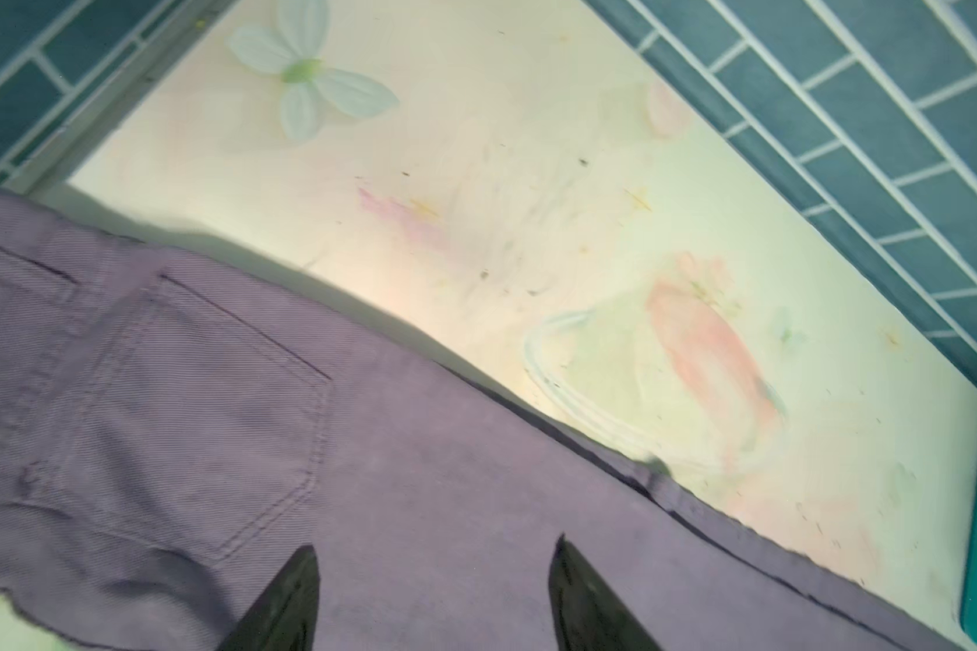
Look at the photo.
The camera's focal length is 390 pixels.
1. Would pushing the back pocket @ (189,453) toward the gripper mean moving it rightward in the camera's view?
yes
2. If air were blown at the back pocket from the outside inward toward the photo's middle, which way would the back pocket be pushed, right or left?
right
